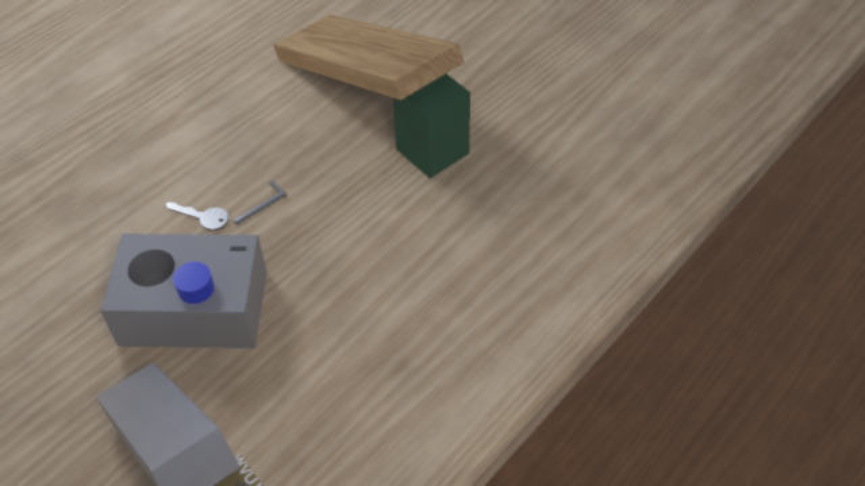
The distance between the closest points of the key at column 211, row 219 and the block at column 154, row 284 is 4.1 cm.
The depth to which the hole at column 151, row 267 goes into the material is 2.9 cm.
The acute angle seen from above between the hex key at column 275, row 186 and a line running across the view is 40°.
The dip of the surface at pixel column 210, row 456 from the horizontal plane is 57°.
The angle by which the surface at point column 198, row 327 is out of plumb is 0°.
